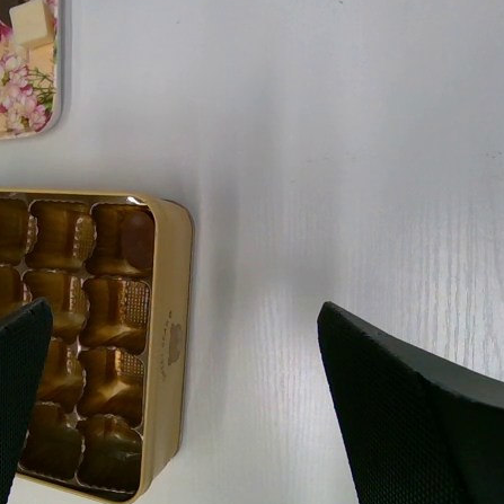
Prompt: Should a centred tool travel towards or away from the right side of the frame to grab the white block at (33, 20)?
1) away from
2) towards
Response: 1) away from

Prompt: If the gripper's lateral error is its position minus the white block at (33, 20)'s, with rightward positive in the camera view, is that error negative or positive?
1) negative
2) positive
Response: 2) positive

